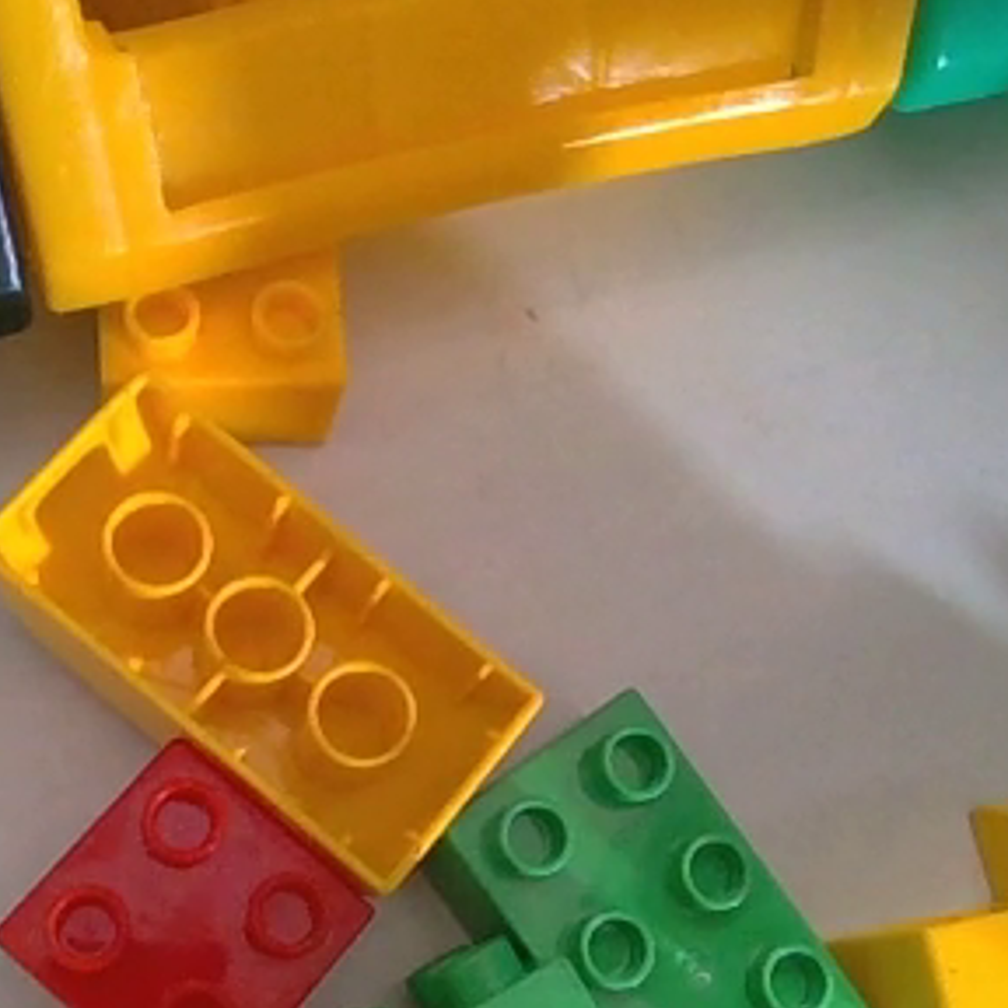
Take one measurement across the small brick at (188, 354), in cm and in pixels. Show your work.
Actual span ≈ 3.2 cm
Endpoints: (101, 359), (349, 346)
Span in pixels = √((349 - 101)² + (359 - 346)²) = 248 px
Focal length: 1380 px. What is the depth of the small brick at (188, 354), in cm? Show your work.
Depth = focal length · actual span / span in pixels = 1380 · 3.2 / 248 = 17.8 cm
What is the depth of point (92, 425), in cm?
16.6
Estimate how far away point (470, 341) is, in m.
0.203
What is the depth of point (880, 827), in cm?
19.5
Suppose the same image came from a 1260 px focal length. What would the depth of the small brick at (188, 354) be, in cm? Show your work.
Depth = focal length · actual span / span in pixels = 1260 · 3.2 / 248 = 16.3 cm
